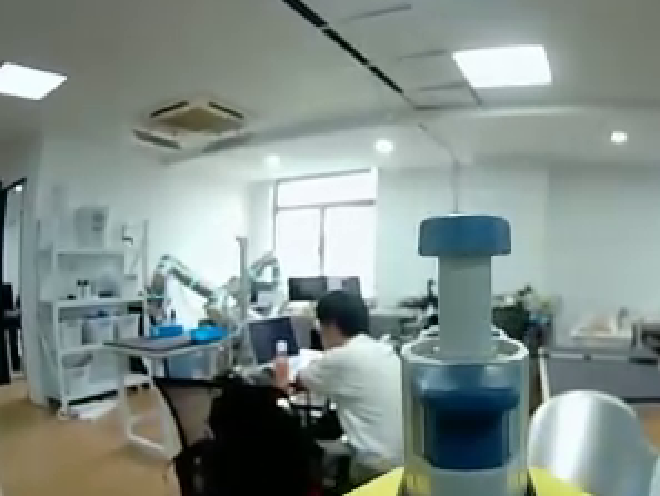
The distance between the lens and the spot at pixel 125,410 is 314.3cm.
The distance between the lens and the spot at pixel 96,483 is 239.9cm.
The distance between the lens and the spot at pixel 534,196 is 487.7cm.
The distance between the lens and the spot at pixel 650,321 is 405.7cm.
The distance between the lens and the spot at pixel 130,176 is 498.5cm.
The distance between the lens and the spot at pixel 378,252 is 570.6cm.
